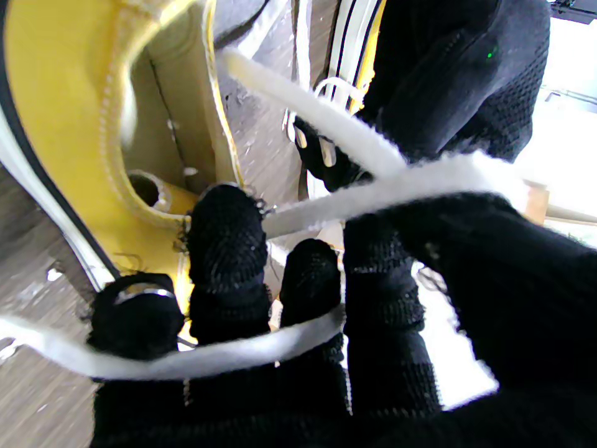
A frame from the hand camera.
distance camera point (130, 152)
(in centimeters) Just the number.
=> 14.5
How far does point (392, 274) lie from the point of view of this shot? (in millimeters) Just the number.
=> 103
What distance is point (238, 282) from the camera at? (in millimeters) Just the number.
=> 83
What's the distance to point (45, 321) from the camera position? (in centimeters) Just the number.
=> 14.6
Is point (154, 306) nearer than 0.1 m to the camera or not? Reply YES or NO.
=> YES
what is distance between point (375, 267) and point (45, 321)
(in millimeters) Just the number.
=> 149
